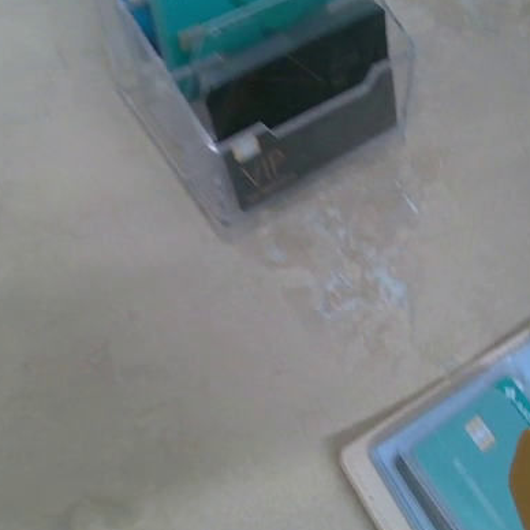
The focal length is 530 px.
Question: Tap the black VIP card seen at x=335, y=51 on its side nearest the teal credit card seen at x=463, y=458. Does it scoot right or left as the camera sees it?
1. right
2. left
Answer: 2

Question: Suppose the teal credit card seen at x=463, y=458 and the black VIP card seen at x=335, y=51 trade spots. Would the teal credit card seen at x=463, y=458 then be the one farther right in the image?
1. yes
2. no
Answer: 2

